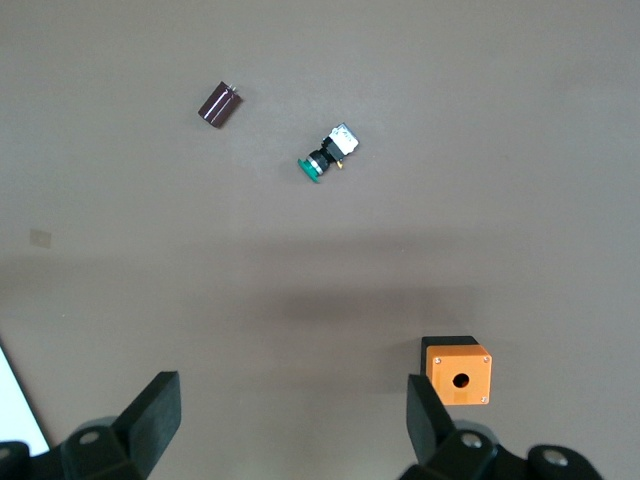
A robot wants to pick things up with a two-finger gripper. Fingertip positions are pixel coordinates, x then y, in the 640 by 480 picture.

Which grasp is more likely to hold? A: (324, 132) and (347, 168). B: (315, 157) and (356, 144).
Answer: A

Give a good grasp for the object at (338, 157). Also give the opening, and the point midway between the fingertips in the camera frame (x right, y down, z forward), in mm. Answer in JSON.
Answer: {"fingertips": [[315, 137], [345, 174]], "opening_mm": 62, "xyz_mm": [10, -113, 511]}

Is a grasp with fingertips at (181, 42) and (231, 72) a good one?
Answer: No

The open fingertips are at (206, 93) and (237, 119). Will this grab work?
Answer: Yes

